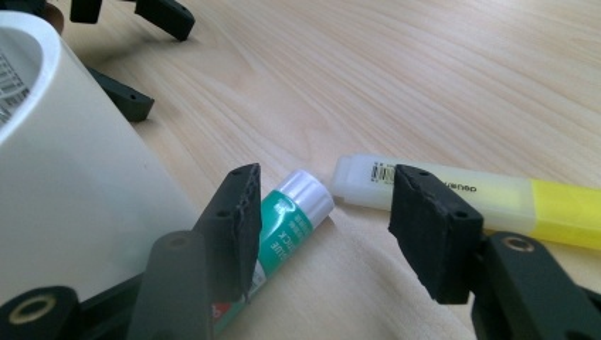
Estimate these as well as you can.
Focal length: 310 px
From the camera's viewpoint, the closer of the yellow highlighter at (508, 201) and point (224, 313) is point (224, 313).
The camera is separated from point (591, 97) by 17.0 cm.
The direct distance between the green glue stick at (292, 217) and the yellow highlighter at (508, 201) works out to 8.7 cm.
The green glue stick at (292, 217) has a depth from the camera of 12.4 cm.
The depth gap between point (116, 208) and the farther point (333, 34) is 14.0 cm.
In camera coordinates, point (445, 138) has a depth of 16.5 cm.
The straight-line distance between point (116, 208) and point (512, 165) is 17.1 cm.
Along the camera's viewing axis, point (512, 165) is 15.2 cm out.
